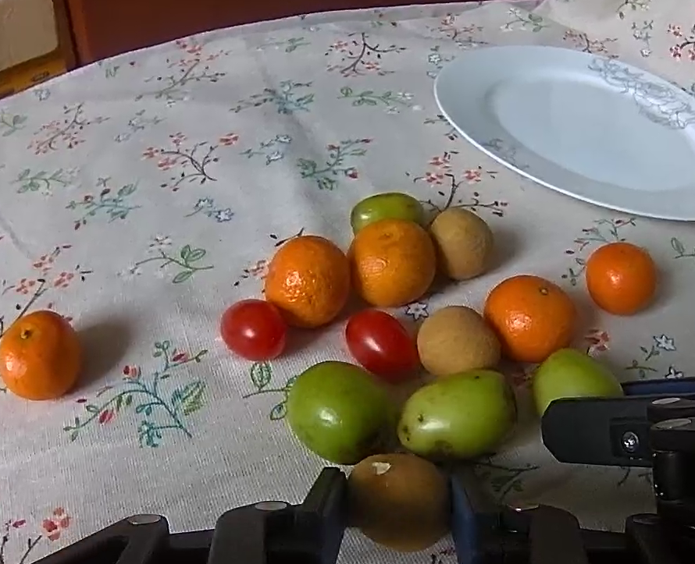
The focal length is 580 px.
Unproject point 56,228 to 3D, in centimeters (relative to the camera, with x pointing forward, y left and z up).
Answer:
(26.8, 14.7, 2.9)

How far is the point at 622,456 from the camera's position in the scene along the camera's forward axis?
0.131m

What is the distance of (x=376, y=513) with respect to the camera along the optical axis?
13.3 cm

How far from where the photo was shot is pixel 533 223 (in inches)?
10.38

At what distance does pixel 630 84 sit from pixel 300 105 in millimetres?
233

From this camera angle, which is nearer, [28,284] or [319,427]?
[319,427]

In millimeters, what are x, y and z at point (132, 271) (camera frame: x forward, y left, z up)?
(244, 94, 6)

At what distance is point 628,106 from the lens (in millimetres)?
354

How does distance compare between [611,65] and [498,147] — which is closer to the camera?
[498,147]

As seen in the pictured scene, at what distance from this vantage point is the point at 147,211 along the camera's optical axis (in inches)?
10.85

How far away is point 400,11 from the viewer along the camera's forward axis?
1.451 feet

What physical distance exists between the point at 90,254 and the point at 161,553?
0.647ft

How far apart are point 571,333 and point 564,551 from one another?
12.6cm

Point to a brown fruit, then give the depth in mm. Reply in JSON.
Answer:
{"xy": [396, 491], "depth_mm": 134}

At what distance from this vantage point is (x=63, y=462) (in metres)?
0.176

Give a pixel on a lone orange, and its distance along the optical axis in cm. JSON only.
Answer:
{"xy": [39, 354], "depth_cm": 18.4}

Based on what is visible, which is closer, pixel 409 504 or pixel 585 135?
pixel 409 504

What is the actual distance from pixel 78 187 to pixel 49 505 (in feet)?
0.607

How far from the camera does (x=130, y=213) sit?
27.4cm
